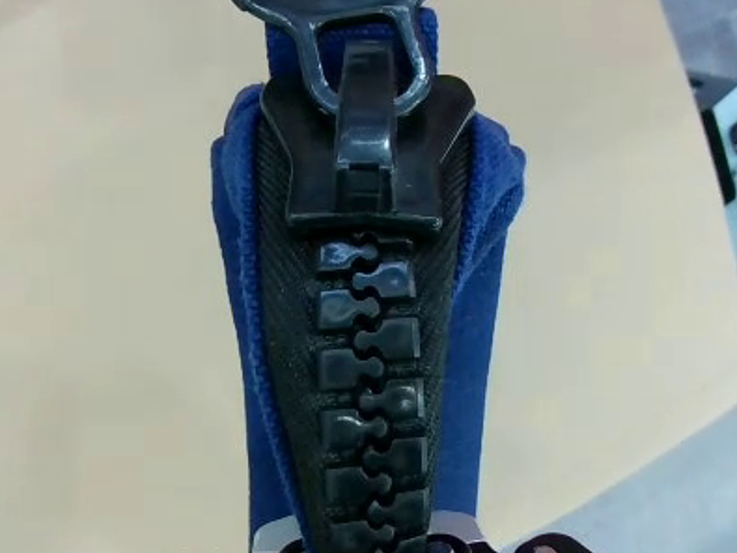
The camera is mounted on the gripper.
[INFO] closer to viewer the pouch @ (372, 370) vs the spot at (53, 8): the pouch @ (372, 370)
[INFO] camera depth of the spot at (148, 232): 38.1cm
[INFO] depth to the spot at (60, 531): 41.0cm
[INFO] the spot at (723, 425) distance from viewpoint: 165.6cm
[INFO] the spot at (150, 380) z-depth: 40.1cm
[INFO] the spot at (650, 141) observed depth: 43.5cm
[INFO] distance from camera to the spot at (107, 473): 40.8cm
